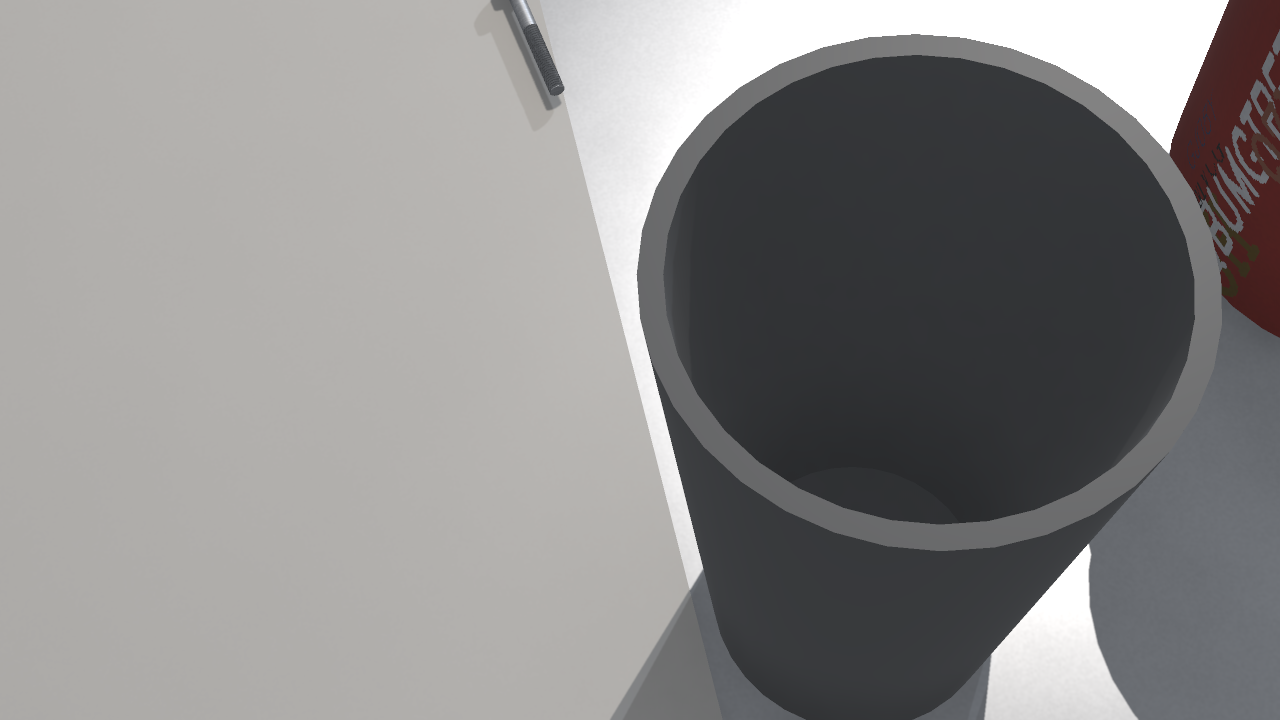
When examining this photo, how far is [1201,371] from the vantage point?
8.62 inches

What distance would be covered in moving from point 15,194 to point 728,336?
0.154 meters

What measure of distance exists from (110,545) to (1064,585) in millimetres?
156

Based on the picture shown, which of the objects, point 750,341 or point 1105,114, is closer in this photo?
point 1105,114

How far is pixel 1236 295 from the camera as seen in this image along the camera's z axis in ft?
1.095

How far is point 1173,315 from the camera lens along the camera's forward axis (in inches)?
9.06

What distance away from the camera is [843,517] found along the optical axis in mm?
212

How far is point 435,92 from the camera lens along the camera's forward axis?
1.199 feet

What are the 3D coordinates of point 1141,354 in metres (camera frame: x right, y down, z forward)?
(0.061, -0.001, 0.242)

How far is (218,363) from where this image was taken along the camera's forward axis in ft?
1.124

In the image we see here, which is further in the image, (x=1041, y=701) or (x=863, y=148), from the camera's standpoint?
(x=1041, y=701)

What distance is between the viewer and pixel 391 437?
33.6 centimetres

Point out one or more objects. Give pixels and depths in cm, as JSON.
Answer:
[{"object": "cup", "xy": [914, 354], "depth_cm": 29.5}]

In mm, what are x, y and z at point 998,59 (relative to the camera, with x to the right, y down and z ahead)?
(43, -36, 237)

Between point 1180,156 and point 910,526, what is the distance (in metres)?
0.151

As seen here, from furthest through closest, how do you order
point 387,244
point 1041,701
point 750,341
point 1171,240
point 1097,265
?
point 387,244
point 1041,701
point 750,341
point 1097,265
point 1171,240

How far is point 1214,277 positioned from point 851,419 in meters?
0.097

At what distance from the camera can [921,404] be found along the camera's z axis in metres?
0.306
